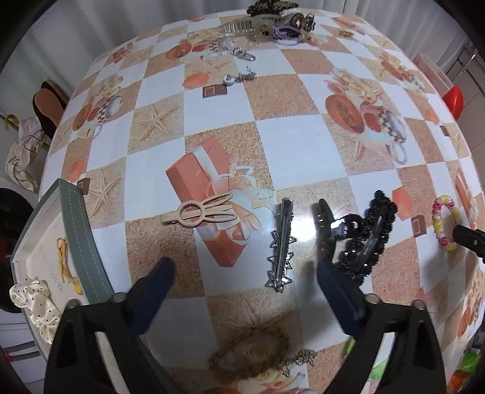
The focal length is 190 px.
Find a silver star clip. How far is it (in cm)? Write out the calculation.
Location: (281, 245)
Edge pixels: (277, 292), (288, 197)
Size in pixels = √((288 − 277)² + (292 − 197)²) = 96 px
Actual size ≈ 6.7 cm
Depth = focal length × actual size ÷ size in pixels = 190 × 6.7 ÷ 96 = 13.3 cm
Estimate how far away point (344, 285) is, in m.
0.075
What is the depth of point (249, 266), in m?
0.126
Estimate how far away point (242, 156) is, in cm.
14.6
